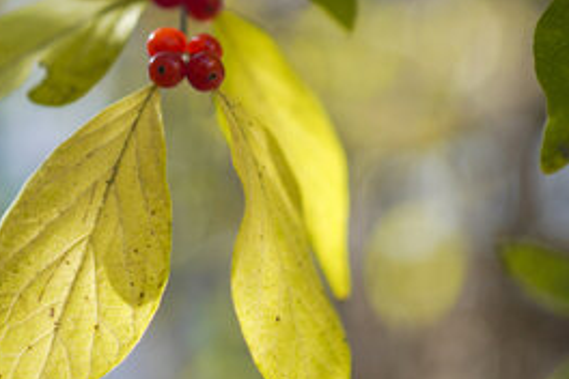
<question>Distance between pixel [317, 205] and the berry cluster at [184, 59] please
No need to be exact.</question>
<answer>4 cm</answer>
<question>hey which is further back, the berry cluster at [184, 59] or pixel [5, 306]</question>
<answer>the berry cluster at [184, 59]</answer>
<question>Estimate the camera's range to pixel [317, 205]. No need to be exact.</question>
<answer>24 cm</answer>
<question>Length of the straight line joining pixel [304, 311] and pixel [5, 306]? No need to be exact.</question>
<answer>4 cm</answer>
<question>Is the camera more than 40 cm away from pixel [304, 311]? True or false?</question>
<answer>false</answer>
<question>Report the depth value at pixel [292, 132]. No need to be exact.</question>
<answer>23 cm</answer>
